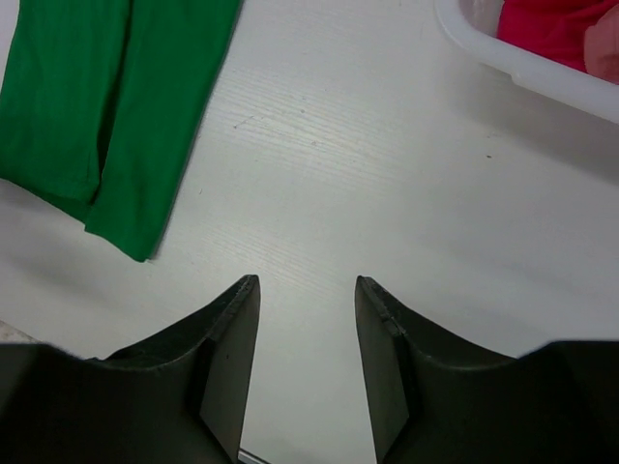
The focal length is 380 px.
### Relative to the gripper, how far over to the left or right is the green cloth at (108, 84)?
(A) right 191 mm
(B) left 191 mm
(B)

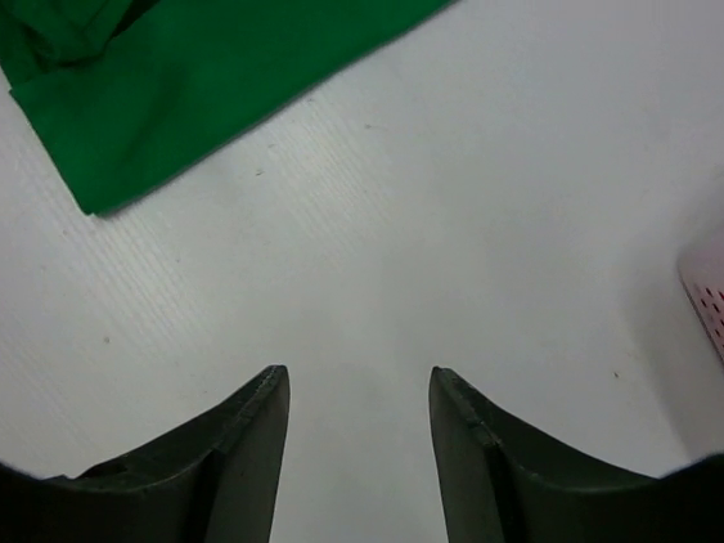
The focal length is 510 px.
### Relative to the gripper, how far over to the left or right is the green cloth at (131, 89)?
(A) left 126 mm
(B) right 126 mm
(A)

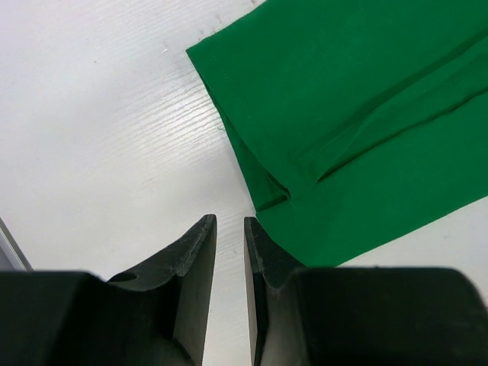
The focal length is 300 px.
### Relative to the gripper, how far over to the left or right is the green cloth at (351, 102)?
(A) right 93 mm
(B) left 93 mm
(A)

